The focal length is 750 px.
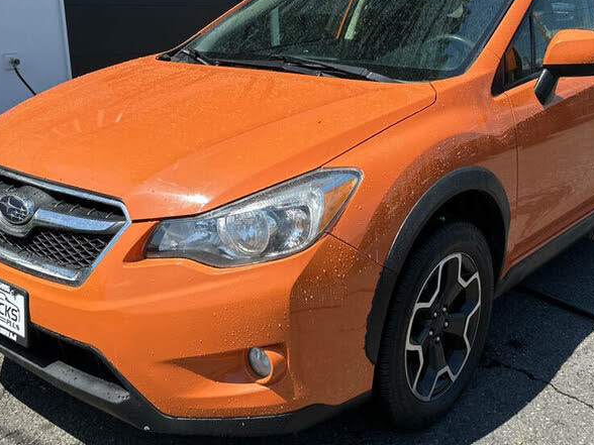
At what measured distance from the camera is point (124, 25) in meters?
9.18

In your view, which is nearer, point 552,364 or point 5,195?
point 5,195

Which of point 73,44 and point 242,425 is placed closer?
point 242,425

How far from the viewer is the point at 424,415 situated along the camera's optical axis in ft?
8.74

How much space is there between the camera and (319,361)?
2204 mm

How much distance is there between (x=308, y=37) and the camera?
10.9 feet

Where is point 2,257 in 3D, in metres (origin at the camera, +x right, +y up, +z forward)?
(-0.94, -0.11, 2.43)

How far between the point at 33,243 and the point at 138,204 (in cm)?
45

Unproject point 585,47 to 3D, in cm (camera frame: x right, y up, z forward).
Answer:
(112, 68, 288)

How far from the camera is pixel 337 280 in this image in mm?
2167

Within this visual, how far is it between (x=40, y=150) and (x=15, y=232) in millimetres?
294

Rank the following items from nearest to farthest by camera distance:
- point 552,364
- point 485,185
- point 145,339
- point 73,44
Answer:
point 145,339, point 485,185, point 552,364, point 73,44

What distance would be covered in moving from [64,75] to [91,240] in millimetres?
6879

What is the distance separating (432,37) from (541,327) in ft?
4.88

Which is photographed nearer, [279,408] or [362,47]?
[279,408]

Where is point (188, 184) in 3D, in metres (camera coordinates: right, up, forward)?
(-0.31, 0.11, 2.18)

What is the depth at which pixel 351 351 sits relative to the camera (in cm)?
227

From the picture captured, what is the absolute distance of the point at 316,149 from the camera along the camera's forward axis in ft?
7.41

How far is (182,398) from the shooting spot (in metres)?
2.17

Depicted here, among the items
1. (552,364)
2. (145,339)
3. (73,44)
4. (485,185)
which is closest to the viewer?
(145,339)

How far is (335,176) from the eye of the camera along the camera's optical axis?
2.23 m

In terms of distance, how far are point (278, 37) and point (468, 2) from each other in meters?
0.87

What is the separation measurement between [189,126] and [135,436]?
1129mm
